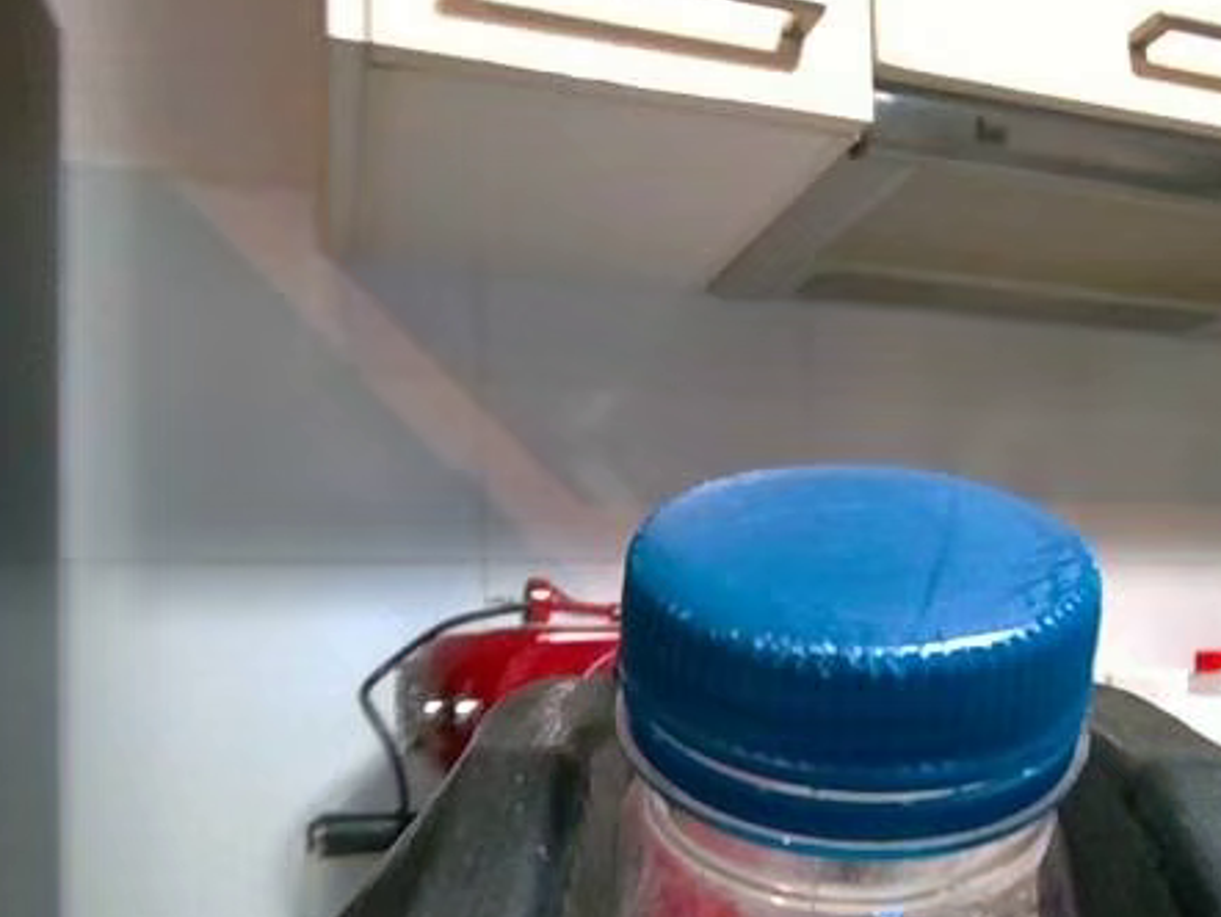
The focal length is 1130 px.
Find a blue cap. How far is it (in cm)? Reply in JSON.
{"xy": [857, 644], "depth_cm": 6.1}
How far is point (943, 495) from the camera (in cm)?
8.0
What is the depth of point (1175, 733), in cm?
7.7
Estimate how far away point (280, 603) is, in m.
0.813
